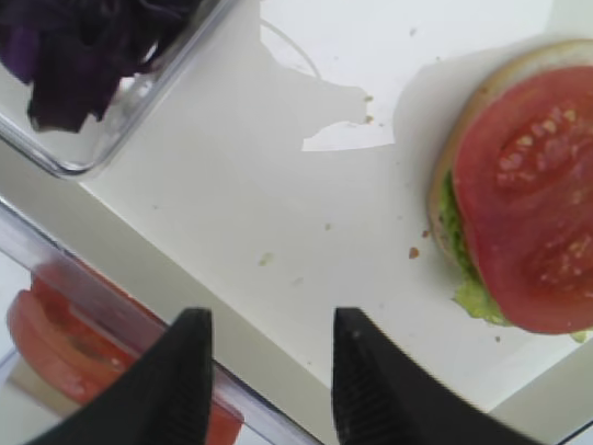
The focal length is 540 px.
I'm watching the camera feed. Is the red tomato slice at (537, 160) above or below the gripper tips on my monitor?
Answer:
Above.
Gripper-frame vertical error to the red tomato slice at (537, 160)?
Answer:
Up 29 mm.
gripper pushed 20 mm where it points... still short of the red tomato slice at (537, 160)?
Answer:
Yes.
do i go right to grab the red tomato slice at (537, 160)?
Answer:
Yes.
